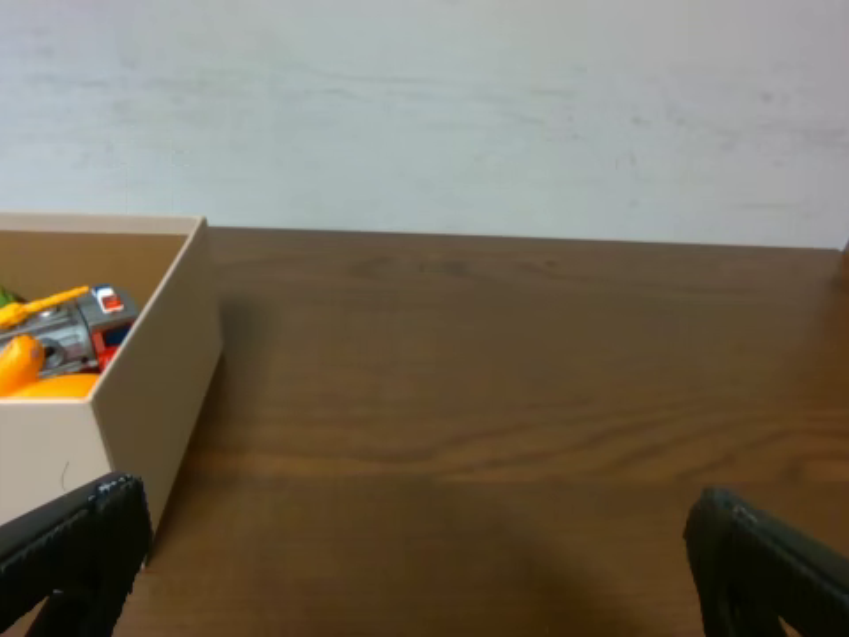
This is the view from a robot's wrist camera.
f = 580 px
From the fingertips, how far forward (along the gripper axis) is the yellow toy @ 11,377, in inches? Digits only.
6.6
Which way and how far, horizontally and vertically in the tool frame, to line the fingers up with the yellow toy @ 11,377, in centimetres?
19.7 left; 7.2 down
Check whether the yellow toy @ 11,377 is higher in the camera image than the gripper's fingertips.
yes
